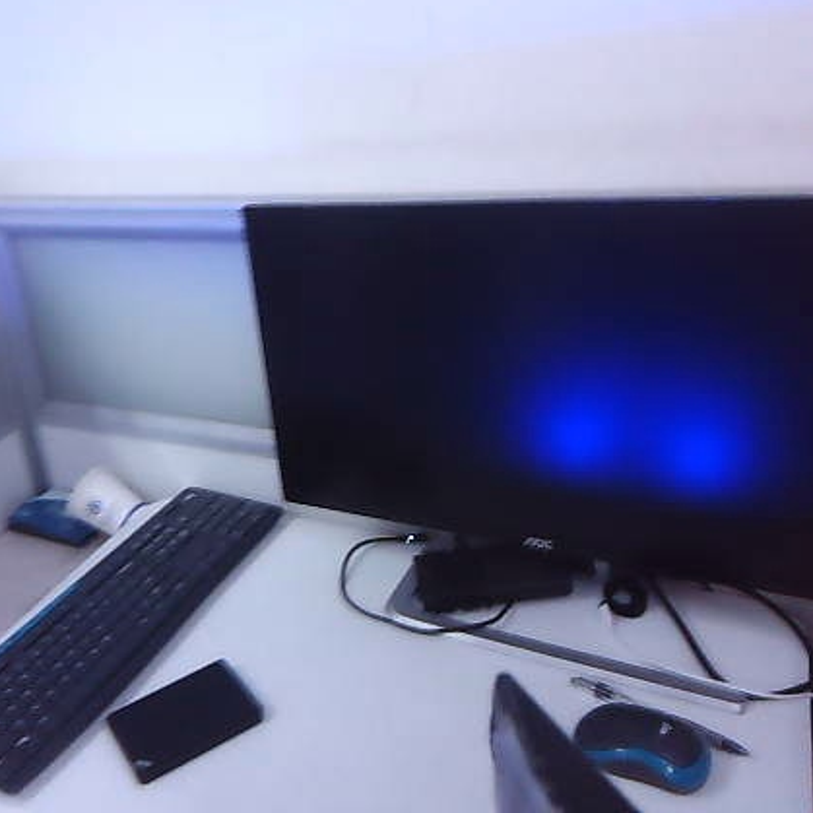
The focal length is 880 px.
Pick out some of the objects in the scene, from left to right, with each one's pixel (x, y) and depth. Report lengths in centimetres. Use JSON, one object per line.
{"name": "blue tissue pack", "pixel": [45, 517], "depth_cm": 118.4}
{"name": "black smartphone", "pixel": [185, 718], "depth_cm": 76.3}
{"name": "pen", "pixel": [604, 691], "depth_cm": 74.2}
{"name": "black computer mouse", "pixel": [625, 740], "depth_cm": 66.3}

